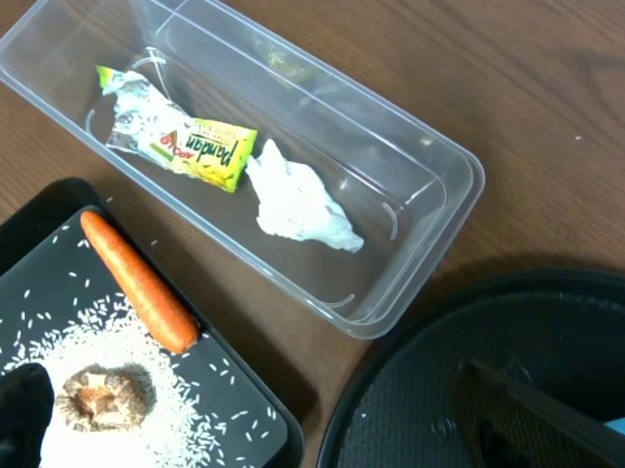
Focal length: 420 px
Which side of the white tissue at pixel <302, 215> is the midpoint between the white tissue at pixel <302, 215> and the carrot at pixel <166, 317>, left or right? Left
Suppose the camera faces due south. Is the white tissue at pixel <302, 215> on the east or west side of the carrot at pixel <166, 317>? West
